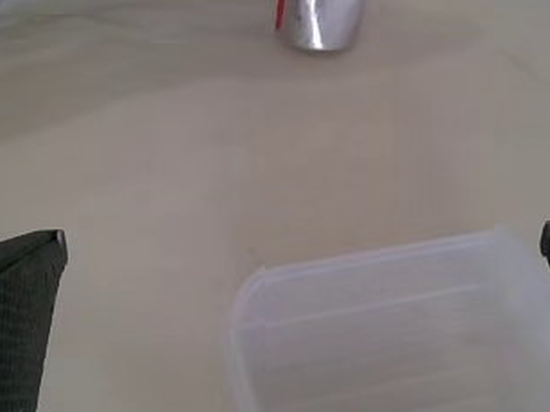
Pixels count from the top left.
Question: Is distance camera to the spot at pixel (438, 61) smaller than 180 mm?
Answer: no

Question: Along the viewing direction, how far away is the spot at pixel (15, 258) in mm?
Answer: 83 mm

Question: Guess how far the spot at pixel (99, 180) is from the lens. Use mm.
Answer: 334 mm

